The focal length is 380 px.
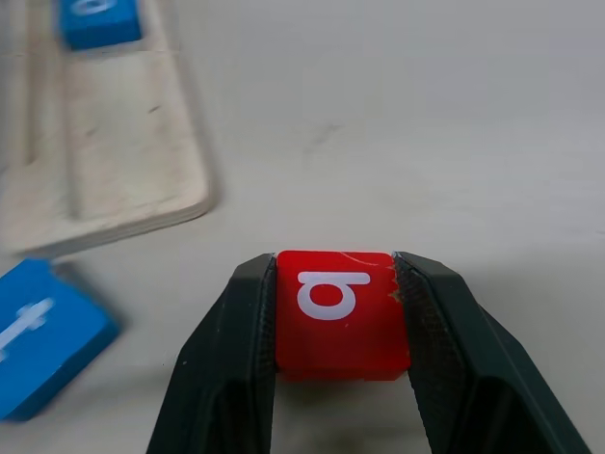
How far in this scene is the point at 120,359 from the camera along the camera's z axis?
3.55 inches

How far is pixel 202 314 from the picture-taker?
0.322 feet

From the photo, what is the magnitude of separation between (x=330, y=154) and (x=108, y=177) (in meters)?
0.070

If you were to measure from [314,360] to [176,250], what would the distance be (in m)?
0.051

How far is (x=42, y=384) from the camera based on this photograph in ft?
0.262

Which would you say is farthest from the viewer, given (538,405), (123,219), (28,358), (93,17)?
(93,17)

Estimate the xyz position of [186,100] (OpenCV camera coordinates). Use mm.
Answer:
(-42, -45, 135)

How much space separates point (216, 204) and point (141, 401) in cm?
5.5

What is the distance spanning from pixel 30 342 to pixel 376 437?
0.080 m

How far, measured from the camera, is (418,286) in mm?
80

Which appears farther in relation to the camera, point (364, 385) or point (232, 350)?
point (364, 385)

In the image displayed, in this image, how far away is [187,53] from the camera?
0.484 feet

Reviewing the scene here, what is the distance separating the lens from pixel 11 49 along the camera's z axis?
141 mm

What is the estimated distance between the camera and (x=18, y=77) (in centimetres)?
13.4

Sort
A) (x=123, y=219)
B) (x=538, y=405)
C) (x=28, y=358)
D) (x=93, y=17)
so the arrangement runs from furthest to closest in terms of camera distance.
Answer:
(x=93, y=17) > (x=123, y=219) > (x=28, y=358) > (x=538, y=405)

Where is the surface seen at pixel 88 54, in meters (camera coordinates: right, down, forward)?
(-0.083, -0.066, 0.144)

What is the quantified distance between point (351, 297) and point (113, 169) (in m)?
0.083

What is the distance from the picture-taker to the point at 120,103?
13.2 centimetres

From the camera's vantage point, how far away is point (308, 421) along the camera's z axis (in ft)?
0.284

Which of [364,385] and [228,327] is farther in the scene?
[364,385]

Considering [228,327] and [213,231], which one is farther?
[213,231]

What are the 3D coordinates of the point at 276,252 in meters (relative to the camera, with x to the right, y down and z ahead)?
(-0.007, 0.007, 0.109)

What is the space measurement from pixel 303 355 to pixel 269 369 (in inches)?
0.51
